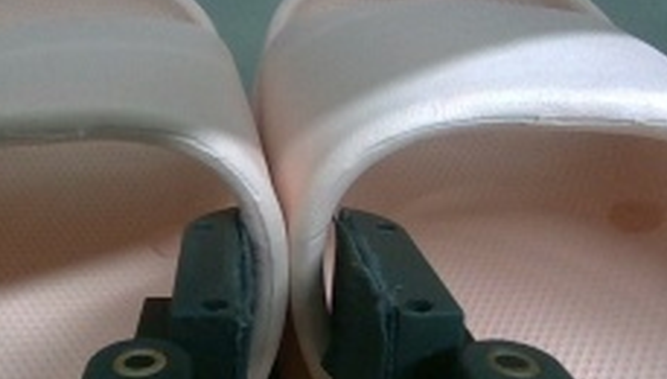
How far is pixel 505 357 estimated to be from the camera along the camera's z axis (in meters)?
0.076

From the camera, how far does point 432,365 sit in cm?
7.8

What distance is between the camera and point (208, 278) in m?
0.083

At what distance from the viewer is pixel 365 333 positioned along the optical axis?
0.272 feet

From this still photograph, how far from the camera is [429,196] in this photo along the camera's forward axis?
0.175 metres

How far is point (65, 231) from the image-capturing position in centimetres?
15.4

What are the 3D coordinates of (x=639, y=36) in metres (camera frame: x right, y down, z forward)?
(0.107, -0.054, 0.251)

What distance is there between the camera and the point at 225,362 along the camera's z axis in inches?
2.94

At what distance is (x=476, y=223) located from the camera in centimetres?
17.5

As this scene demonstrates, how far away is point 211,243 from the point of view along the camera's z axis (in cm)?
9.3
